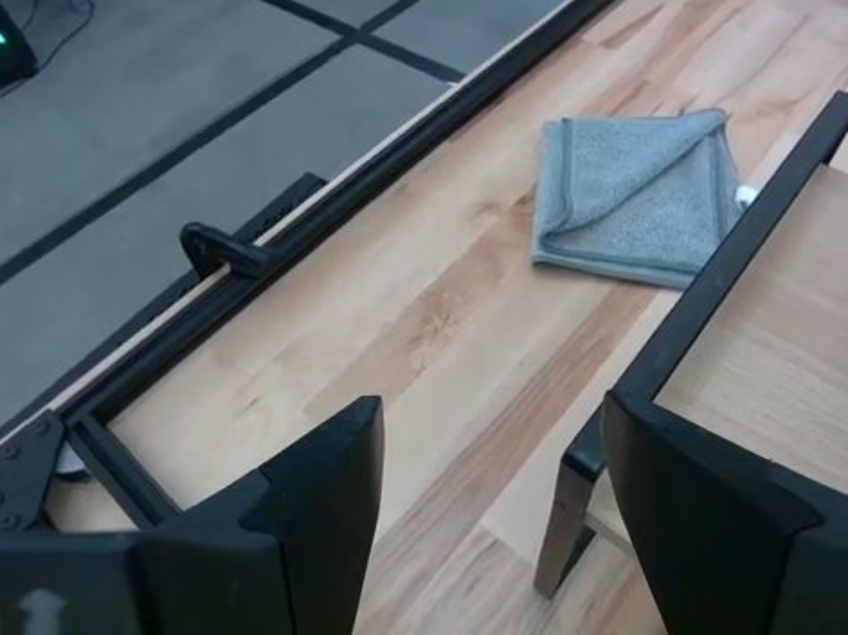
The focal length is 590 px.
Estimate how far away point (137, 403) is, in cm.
38.6
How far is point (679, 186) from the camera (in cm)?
44.5
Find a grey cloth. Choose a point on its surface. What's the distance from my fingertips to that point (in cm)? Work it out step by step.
Where the fingertips would meet: at (490, 419), depth ~ 11.0 cm
Grey cloth: at (636, 209), depth ~ 43.7 cm
Forward = object depth - fingertip depth = 43.7 - 11.0 = 32.7 cm
Right of the fingertips ~ 14.0 cm
Down from the fingertips ~ -10.0 cm
Distance = sqrt(forward**2 + right**2 + down**2) = sqrt(32.7**2 + 14.0**2 + (-10.0)**2) = 36.9 cm
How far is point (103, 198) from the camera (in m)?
1.769
